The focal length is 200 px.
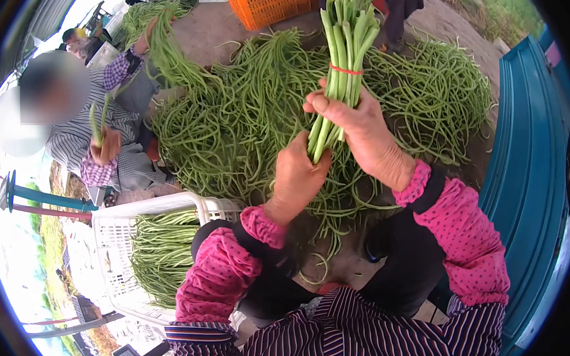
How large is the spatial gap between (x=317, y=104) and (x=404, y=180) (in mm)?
128

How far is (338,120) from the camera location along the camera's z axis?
0.184 metres

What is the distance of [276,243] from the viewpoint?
25.7 cm

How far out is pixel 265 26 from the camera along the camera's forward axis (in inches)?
32.55

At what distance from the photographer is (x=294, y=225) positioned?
2.230ft

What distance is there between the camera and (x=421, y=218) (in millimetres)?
207

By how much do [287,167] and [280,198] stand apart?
0.137 feet

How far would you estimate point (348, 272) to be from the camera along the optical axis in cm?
62.1

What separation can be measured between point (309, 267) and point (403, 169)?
0.574 m

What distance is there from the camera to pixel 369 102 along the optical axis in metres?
0.201

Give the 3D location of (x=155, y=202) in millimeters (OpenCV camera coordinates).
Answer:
(-365, 72, 465)

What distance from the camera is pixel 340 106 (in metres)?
0.180

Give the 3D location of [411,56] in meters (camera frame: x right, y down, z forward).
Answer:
(0.621, -0.582, 0.670)

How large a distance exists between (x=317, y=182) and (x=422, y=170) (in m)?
0.137

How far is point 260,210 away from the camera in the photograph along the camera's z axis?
255mm

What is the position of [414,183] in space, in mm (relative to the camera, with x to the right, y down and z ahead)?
(143, 7, 184)

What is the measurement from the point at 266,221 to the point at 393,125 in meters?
0.688

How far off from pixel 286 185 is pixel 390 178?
0.132 meters
